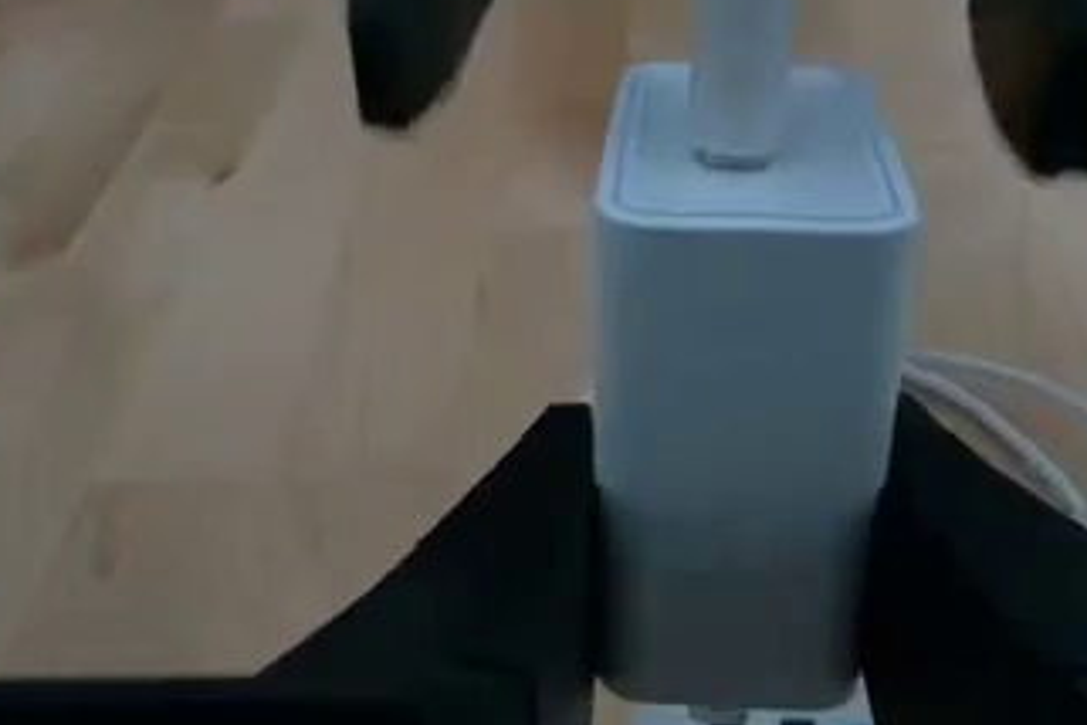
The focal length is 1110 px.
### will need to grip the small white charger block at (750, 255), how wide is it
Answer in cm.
2.2

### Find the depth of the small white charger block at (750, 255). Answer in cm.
7.6

